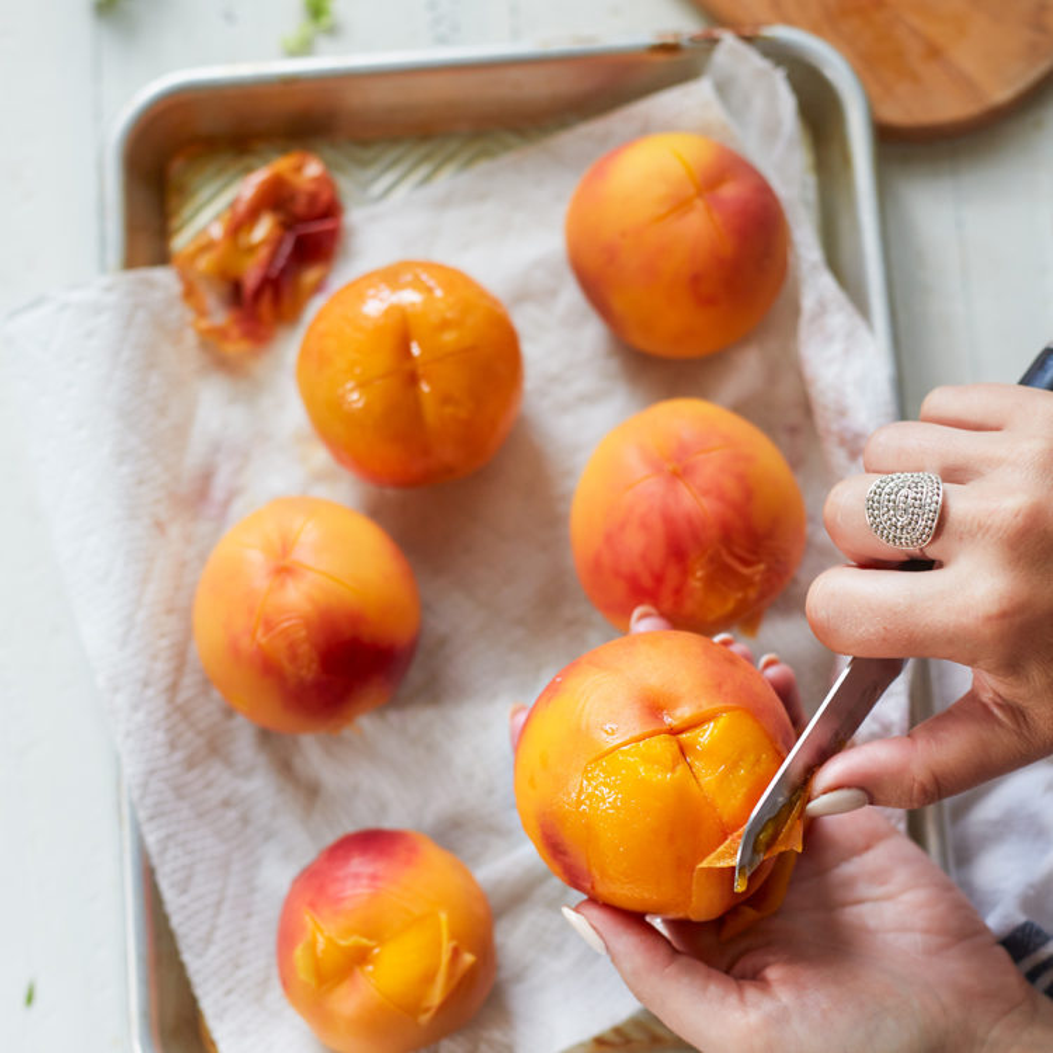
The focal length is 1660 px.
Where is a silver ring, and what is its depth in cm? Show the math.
Location: (904, 508)
Opposite edges: (881, 539), (931, 472)
Size in the image = sqrt((931 - 881)**2 + (539 - 472)**2) = 84 px
Real size ~ 2.1 cm
Distance from the camera = focal length * real size / size in the image = 1660 * 2.1 / 84 = 41.5 cm
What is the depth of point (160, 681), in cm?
53.6
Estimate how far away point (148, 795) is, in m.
0.528
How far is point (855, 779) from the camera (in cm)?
42.3
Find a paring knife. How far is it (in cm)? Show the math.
Location: (813, 754)
Opposite edges: (734, 886), (881, 659)
Size in the image = sqrt((881 - 734)**2 + (886 - 659)**2) = 270 px
Real size ~ 6.9 cm
Distance from the camera = focal length * real size / size in the image = 1660 * 6.9 / 270 = 42.4 cm
